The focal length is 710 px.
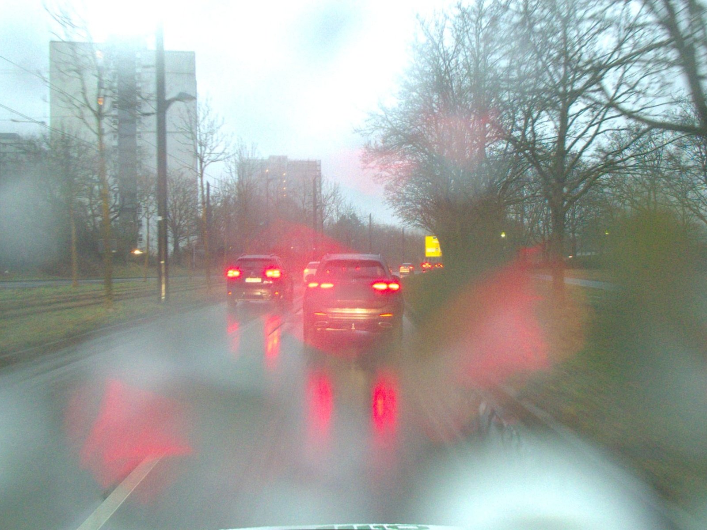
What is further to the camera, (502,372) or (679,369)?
(502,372)

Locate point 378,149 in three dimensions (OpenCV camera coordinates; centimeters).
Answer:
(112, -492, 3186)

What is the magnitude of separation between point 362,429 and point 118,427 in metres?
6.10

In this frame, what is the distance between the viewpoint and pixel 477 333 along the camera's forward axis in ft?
43.6

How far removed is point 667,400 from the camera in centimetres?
671

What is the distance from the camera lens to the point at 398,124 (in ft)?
96.4

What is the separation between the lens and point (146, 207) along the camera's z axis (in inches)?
1917

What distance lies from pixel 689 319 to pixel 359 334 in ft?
24.0

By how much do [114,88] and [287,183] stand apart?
30217 mm

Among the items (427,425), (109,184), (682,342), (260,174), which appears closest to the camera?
(682,342)

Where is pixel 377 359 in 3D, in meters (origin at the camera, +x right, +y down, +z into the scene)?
(0.40, 1.55, 12.26)

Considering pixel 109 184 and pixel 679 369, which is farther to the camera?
pixel 109 184

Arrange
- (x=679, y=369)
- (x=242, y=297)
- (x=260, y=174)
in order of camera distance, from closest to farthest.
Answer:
(x=679, y=369) < (x=242, y=297) < (x=260, y=174)

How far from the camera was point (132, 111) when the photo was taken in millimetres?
17714

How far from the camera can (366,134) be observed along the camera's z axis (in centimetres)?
3142

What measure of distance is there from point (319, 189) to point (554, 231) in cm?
1021

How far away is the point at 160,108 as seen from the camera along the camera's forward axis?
21.9 meters

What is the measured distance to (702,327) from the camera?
13.3 meters

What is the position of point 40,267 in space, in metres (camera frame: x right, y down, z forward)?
(-27.81, 0.22, 62.67)

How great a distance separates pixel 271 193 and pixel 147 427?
41.9 metres

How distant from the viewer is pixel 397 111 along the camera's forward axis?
32281mm

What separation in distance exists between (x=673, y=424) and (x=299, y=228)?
295 inches

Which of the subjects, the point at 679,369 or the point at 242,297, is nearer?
the point at 679,369
